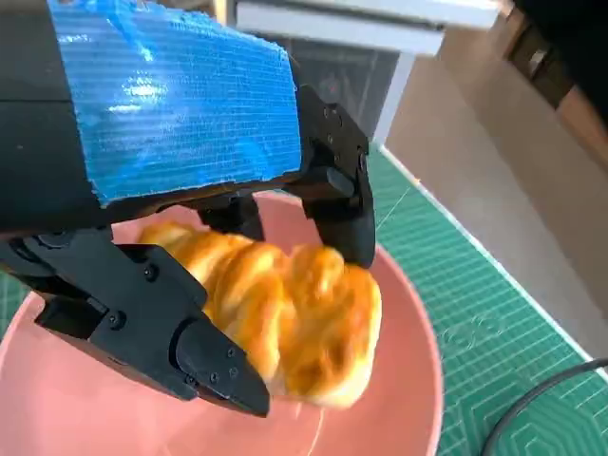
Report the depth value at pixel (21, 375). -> Roughly 0.15 meters
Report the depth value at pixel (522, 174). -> Roughly 1.76 meters
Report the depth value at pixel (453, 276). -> Roughly 0.35 meters
